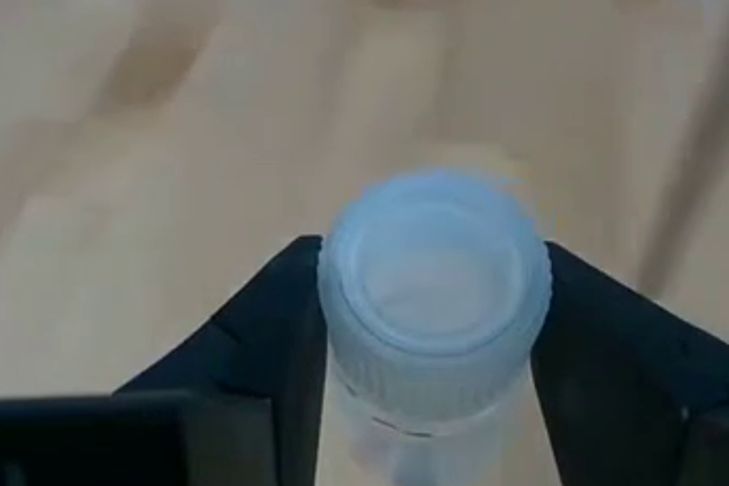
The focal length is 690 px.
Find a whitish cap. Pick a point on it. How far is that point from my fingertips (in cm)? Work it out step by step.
Where the fingertips would meet: pixel (435, 285), depth ≈ 11.0 cm
Whitish cap: pixel (434, 296), depth ≈ 9.0 cm
Ahead = object depth − fingertip depth = 9.0 − 11.0 = -2.0 cm
Right of the fingertips ≈ -0.2 cm
Down from the fingertips ≈ -0.2 cm
Straight-line distance = √(ahead² + right² + down²) = √((-2.0)² + (-0.2)² + (-0.2)²) = 2.0 cm
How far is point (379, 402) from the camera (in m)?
0.093
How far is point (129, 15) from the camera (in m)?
0.428
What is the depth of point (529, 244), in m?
0.095
